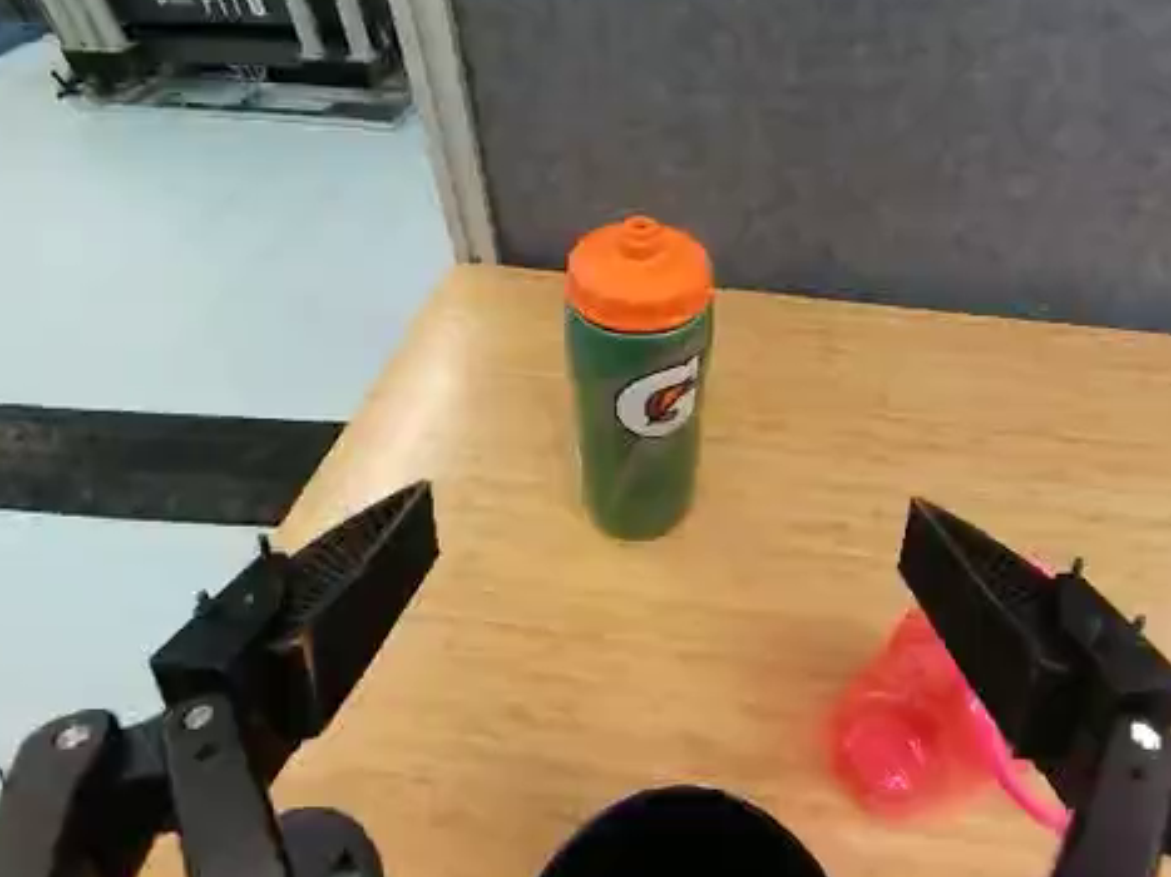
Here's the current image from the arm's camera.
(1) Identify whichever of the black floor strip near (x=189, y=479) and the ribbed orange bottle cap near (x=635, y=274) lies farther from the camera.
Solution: black floor strip
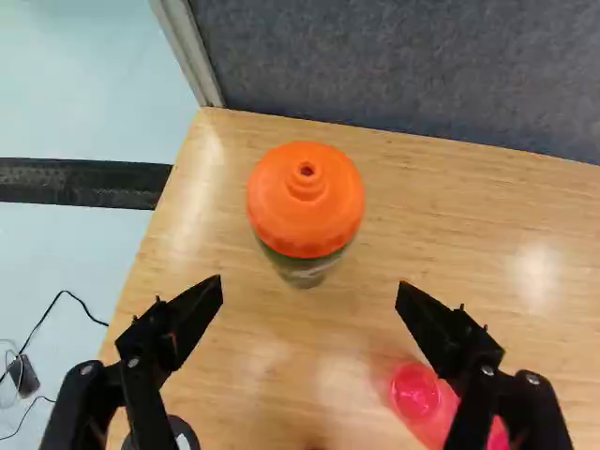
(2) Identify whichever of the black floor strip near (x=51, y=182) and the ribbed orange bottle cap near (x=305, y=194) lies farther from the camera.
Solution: black floor strip
